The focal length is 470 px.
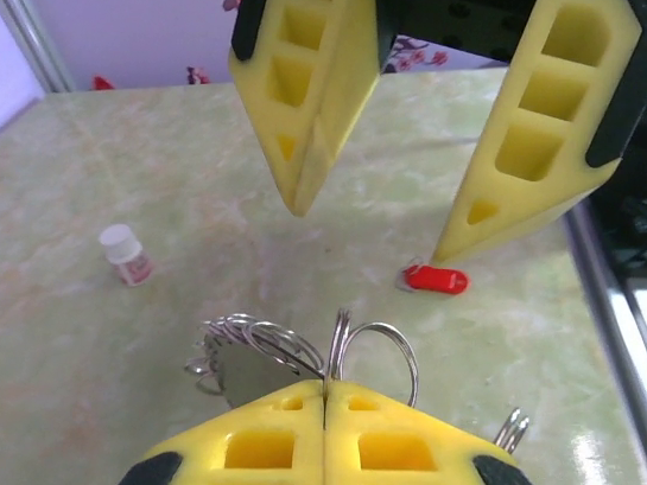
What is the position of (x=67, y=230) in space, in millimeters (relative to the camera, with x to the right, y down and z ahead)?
(-264, -12, 475)

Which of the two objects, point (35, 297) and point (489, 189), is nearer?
point (489, 189)

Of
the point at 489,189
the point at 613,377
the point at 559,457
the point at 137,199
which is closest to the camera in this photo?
the point at 489,189

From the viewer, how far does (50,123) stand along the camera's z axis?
0.657 m

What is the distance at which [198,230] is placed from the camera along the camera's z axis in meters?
0.450

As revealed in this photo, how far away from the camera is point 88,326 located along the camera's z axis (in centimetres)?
37.9

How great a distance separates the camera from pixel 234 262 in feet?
1.352

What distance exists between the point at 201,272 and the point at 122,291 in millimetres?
69

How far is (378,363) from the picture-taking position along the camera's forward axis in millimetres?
325

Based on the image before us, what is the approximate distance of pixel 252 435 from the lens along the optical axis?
0.235 feet

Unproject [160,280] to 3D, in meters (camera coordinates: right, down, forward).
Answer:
(-0.143, 0.033, 0.407)

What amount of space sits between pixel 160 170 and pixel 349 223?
0.804ft

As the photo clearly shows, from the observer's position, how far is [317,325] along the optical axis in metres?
0.354

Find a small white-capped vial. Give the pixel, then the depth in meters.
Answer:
(125, 255), 0.383 meters

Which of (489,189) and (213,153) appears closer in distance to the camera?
(489,189)

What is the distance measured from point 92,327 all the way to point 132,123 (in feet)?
1.139

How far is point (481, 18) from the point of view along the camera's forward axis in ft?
0.441

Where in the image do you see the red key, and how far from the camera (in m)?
[435,280], 0.363 m
